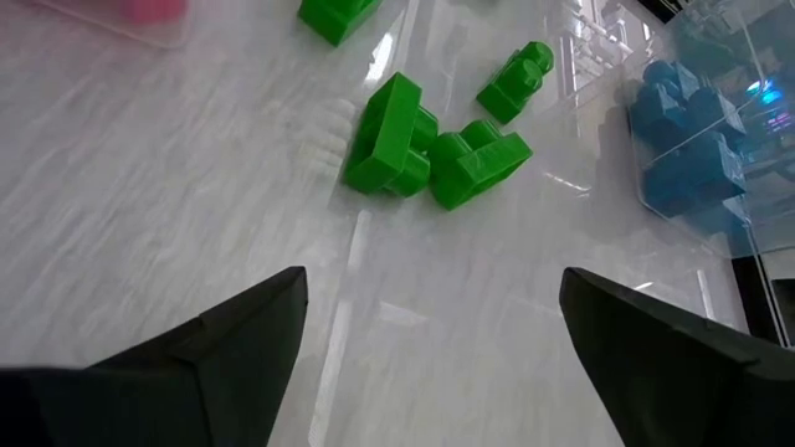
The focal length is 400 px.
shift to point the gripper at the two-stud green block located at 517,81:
Right by 3 inches / up by 2 inches
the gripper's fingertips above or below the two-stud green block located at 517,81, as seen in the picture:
Below
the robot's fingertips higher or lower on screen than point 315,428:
Higher
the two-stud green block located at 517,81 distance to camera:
11 inches
